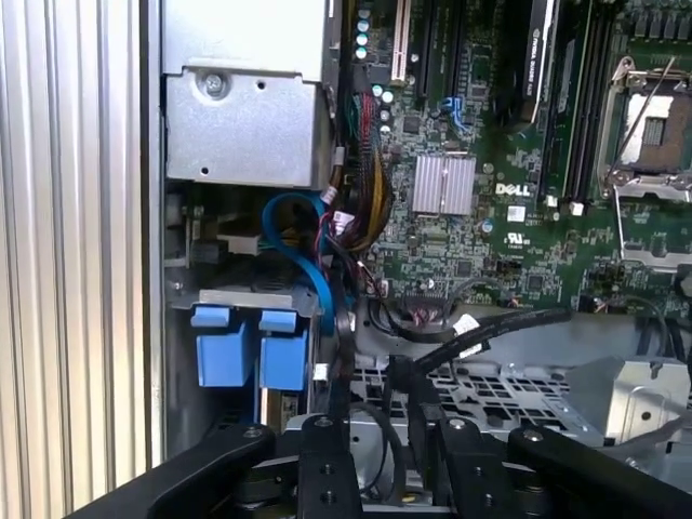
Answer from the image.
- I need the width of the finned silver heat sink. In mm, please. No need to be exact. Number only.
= 42
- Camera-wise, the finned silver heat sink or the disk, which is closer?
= disk
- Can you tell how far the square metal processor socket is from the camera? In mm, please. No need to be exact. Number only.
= 313
